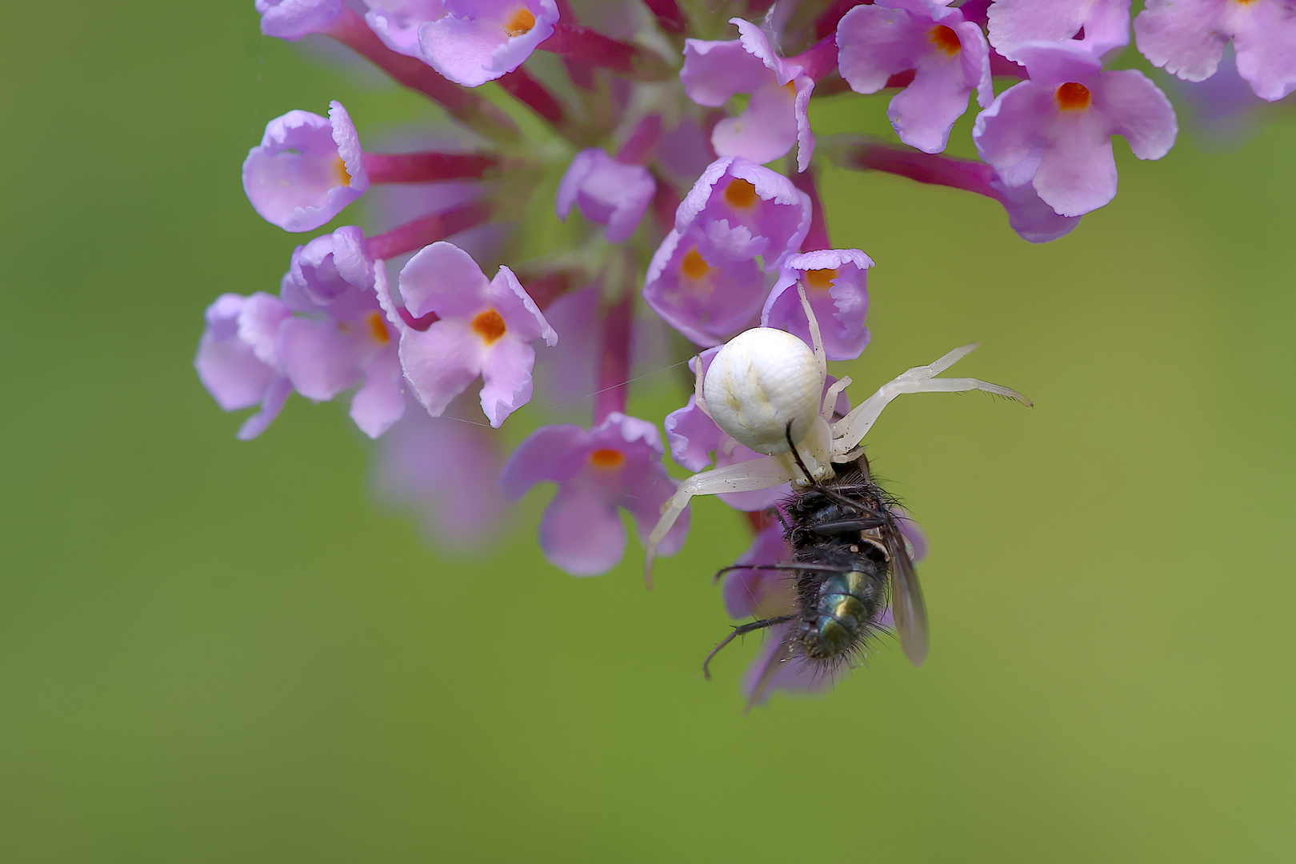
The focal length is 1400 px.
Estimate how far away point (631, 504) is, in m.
0.072
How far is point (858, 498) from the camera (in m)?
0.068
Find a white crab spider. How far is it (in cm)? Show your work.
Pixel: (790, 397)
Opposite edges: (650, 534), (974, 342)
Apparent size = √((974 − 650)² + (534 − 342)²) = 377 px
Actual size ≈ 1.7 cm
Depth = focal length × actual size / apparent size = 1400 × 1.7 / 377 = 6.3 cm
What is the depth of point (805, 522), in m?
0.067
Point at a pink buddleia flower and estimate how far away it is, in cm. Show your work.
Pixel: (966, 179)
Opposite edges: (834, 142), (1074, 226)
Apparent size = √((1074 − 834)² + (226 − 142)²) = 254 px
Actual size ≈ 1.2 cm
Depth = focal length × actual size / apparent size = 1400 × 1.2 / 254 = 6.6 cm
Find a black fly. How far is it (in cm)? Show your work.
Pixel: (840, 574)
Opposite edges: (825, 670), (863, 458)
Apparent size = √((863 − 825)² + (670 − 458)²) = 215 px
Actual size ≈ 1.0 cm
Depth = focal length × actual size / apparent size = 1400 × 1.0 / 215 = 6.5 cm
